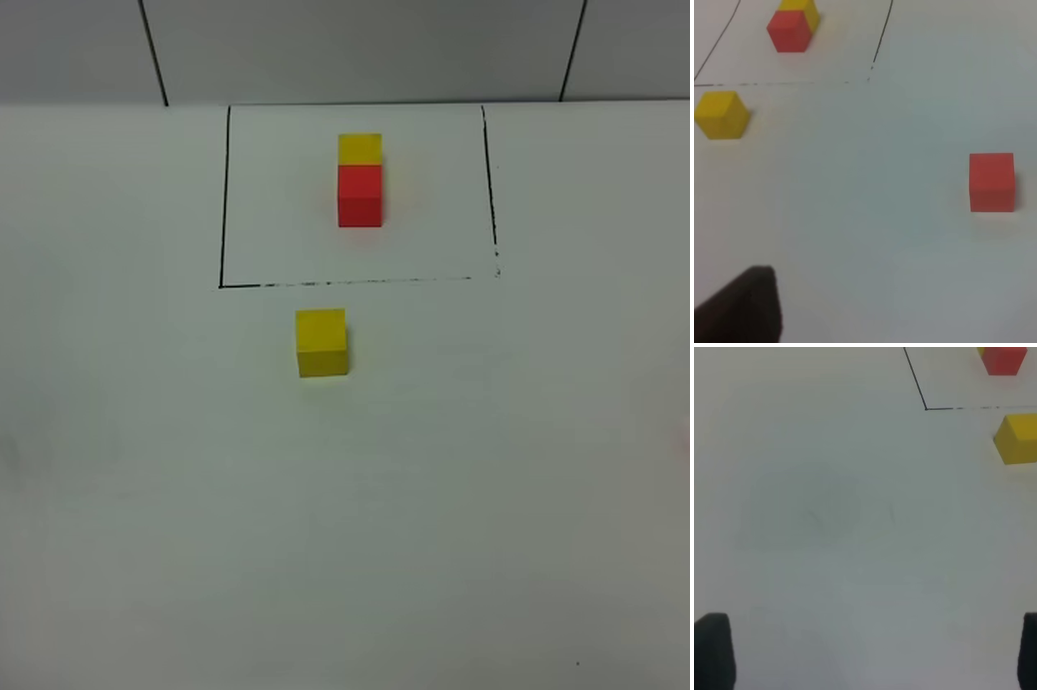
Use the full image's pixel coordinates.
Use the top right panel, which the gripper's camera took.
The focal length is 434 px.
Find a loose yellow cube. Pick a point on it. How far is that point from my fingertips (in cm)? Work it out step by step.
Where the fingertips would meet: at (923, 280), depth ≈ 12.0 cm
Loose yellow cube: at (722, 113), depth ≈ 48.7 cm
Forward = object depth - fingertip depth = 48.7 - 12.0 = 36.7 cm
Right of the fingertips ≈ -21.5 cm
Down from the fingertips ≈ -9.4 cm
Distance = √(forward² + right² + down²) = √(36.7² + (-21.5)² + (-9.4)²) = 43.6 cm
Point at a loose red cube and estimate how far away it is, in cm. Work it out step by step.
Pixel: (993, 183)
Edge pixels: (992, 153), (992, 211)
Apparent span = 211 - 153 = 58 px
Real span ≈ 5.4 cm
Distance = focal length · real span / apparent span = 434 · 5.4 / 58 = 40.4 cm
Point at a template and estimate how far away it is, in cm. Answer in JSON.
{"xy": [835, 51], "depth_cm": 59.7}
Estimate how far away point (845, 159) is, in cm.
47.1
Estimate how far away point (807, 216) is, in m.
0.429
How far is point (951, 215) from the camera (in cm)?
41.0
